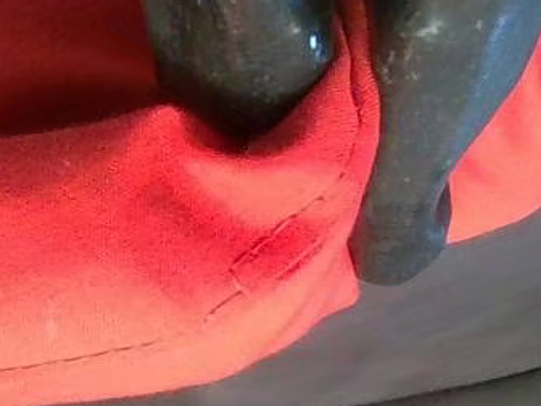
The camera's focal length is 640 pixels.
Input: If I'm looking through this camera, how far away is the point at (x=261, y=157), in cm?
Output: 6.1cm
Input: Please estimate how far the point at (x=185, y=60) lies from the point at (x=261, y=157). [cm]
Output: 1.1cm
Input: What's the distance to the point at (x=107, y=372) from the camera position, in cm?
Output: 6.2cm
